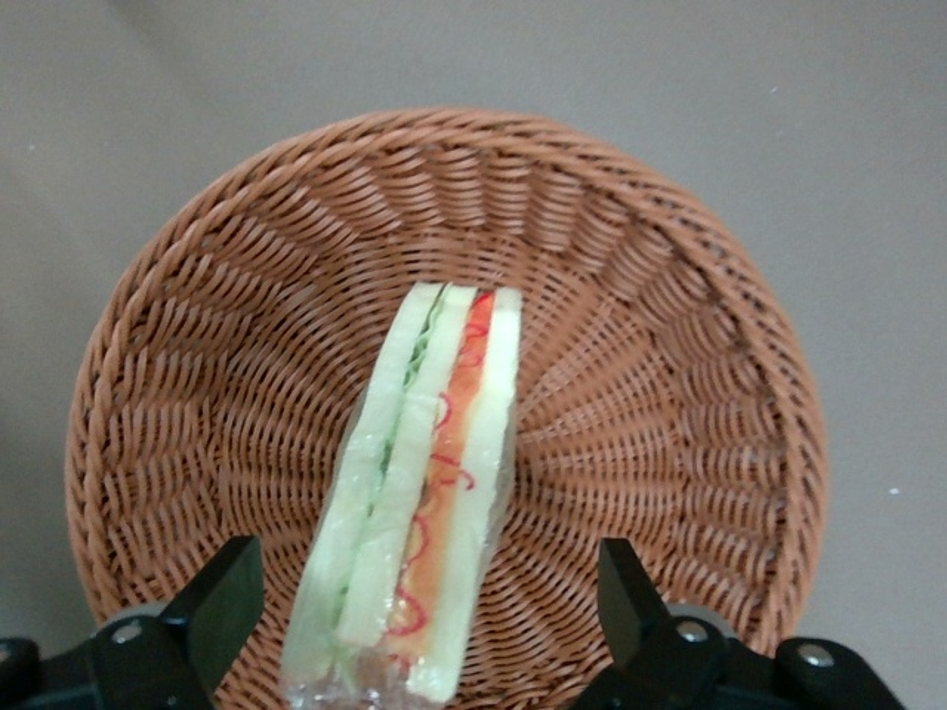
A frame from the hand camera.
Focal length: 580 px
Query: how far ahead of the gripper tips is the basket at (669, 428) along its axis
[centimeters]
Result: About 9.6 centimeters, forward only.
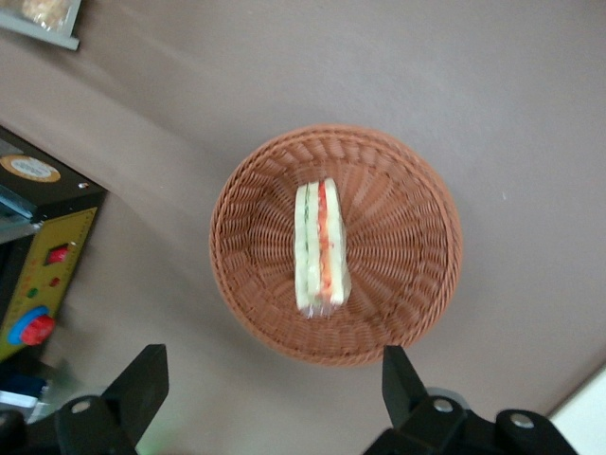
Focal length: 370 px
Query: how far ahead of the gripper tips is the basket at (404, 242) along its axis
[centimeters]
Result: About 28.8 centimeters, forward only.
